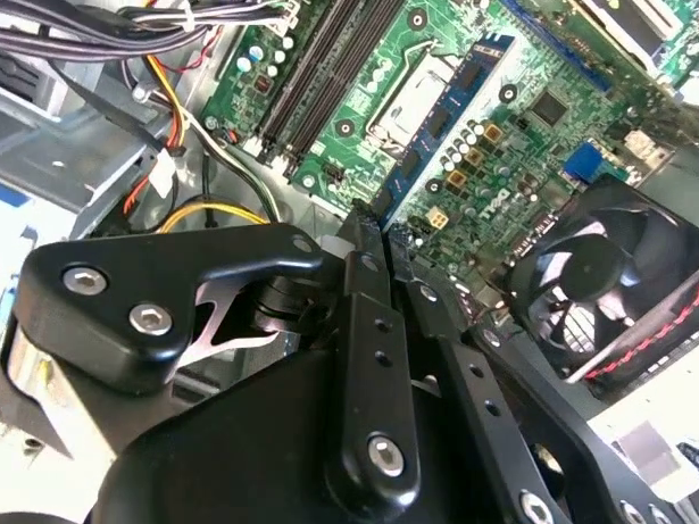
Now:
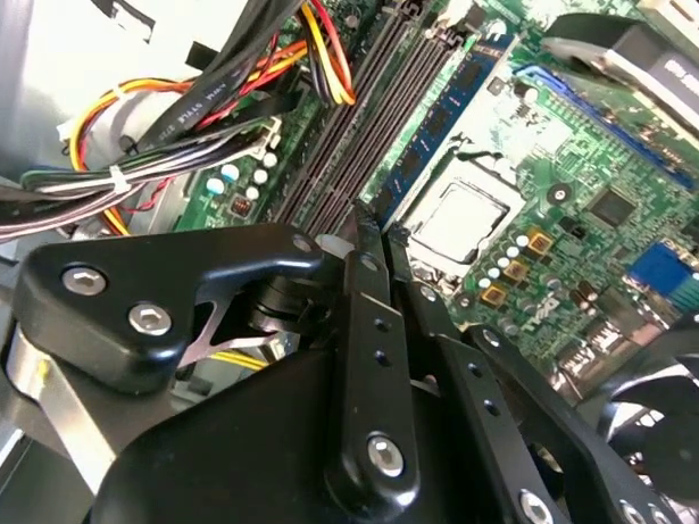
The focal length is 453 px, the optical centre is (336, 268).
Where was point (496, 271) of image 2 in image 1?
[458, 156]
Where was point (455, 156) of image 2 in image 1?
[428, 53]
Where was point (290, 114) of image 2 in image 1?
[305, 7]
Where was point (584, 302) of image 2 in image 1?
[528, 189]
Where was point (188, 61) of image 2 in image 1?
out of view
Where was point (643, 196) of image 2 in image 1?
[573, 100]
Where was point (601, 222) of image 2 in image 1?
[541, 120]
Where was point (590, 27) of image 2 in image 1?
out of view
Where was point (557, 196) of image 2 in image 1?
[506, 95]
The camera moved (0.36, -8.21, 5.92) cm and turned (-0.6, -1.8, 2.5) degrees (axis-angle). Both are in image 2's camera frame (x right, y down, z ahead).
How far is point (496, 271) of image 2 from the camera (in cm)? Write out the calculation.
In image 1: (458, 156)
Lens distortion: small
Corrected for the turn = (458, 156) rotated by (0.6, 1.8, -2.5) degrees = (469, 144)
Shift in y = 144 - 271 = -127 px
Pixels from centre = 144 - 268 = -124 px
Depth = (focal length * move down - pixels from centre * move ahead) / shift = (453 * (-8.21) - (-124) * 5.92) / (-127) = (-3719.13 - (-734.08)) / (-127) = -2985.05 / (-127) = 23.5 cm
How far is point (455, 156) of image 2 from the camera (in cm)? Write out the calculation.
In image 1: (428, 53)
Lens distortion: small
Corrected for the turn = (428, 53) rotated by (0.6, 1.8, -2.5) degrees = (434, 42)
Shift in y = 42 - 156 = -114 px
Pixels from centre = 42 - 268 = -226 px
Depth = (focal length * move down - pixels from centre * move ahead) / shift = (453 * (-8.21) - (-226) * 5.92) / (-114) = (-3719.13 - (-1337.92)) / (-114) = -2381.21 / (-114) = 20.9 cm
